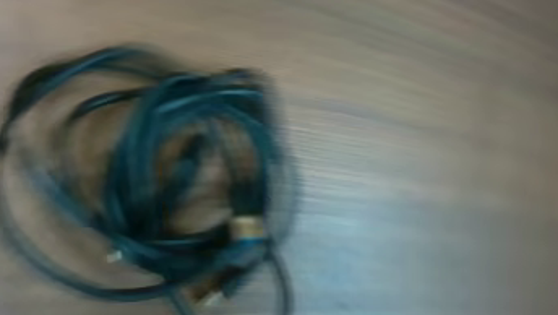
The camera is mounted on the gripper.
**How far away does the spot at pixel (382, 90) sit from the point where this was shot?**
Looks like 38.0 cm.

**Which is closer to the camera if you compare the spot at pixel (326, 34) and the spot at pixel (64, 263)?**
The spot at pixel (64, 263).

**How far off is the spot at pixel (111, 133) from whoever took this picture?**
Maybe 28.0 cm.

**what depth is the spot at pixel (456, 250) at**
Around 42.0 cm.

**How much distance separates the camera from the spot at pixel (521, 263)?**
Approximately 46.4 cm.

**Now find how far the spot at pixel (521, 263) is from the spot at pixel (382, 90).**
Roughly 21.8 cm in a straight line.

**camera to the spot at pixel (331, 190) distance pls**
Close to 35.5 cm.

